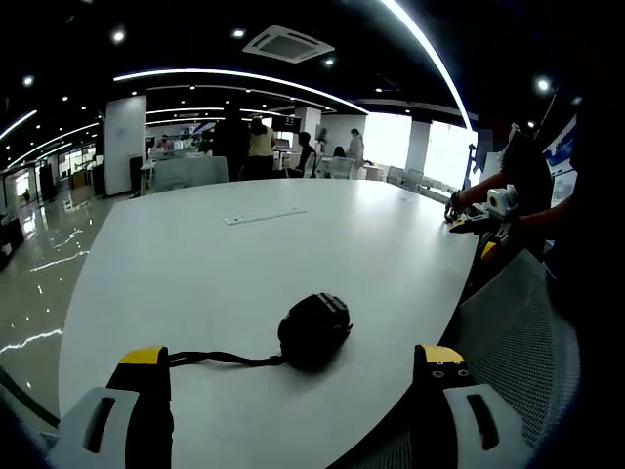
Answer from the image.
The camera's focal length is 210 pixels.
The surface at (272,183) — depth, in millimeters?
Around 1039 mm.
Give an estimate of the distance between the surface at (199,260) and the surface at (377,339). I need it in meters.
roughly 0.366 m
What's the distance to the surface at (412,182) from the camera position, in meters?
It's roughly 4.303 m from the lens.
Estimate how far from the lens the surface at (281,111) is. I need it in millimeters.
Roughly 6162 mm.
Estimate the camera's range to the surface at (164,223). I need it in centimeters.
53.7 cm or so.
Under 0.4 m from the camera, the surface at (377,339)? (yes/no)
Yes.
